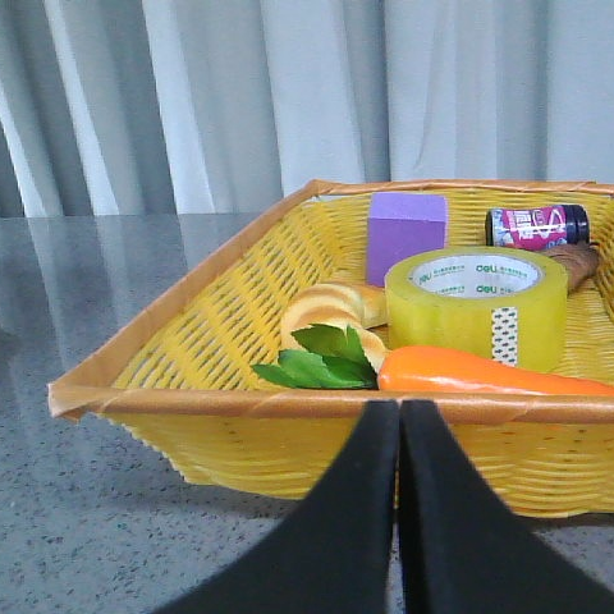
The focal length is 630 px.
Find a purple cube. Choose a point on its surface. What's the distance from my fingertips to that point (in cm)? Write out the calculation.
Where the fingertips would meet: at (414, 465), depth ≈ 11.7 cm
Purple cube: at (407, 223), depth ≈ 46.6 cm
Ahead = object depth − fingertip depth = 46.6 − 11.7 = 34.9 cm
Right of the fingertips ≈ 0.3 cm
Down from the fingertips ≈ -8.3 cm
Distance = √(ahead² + right² + down²) = √(34.9² + 0.3² + (-8.3)²) = 35.9 cm
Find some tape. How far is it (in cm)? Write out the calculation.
Location: (484, 301)
Edge pixels: (385, 287), (564, 316)
Size in the image = √((564 − 385)² + (316 − 287)²) = 181 px
True size ≈ 10.4 cm
Distance = focal length × true size / size in the image = 630 × 10.4 / 181 = 36.2 cm
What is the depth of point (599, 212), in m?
0.548
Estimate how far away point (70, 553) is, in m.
0.267
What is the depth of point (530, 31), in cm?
68.4
